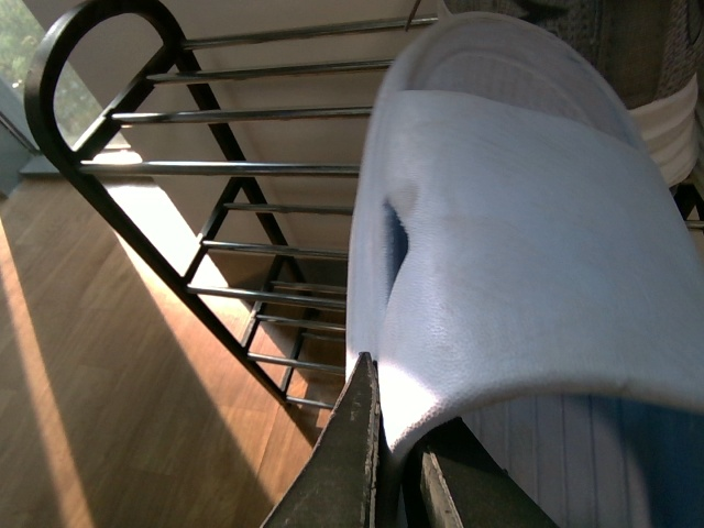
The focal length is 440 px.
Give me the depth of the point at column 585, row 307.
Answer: 7.1 centimetres, roughly.
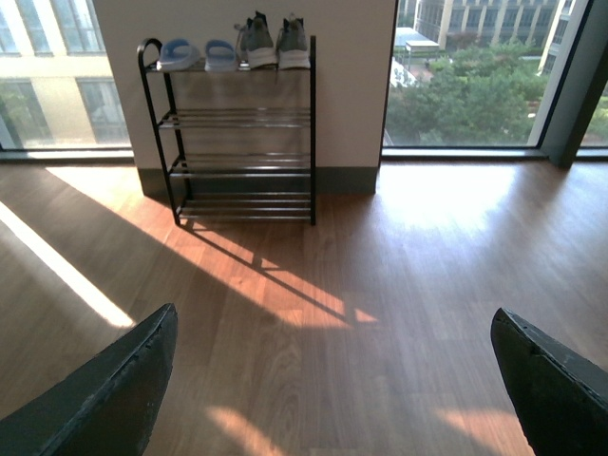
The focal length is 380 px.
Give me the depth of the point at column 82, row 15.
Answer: 147.1 centimetres, roughly.
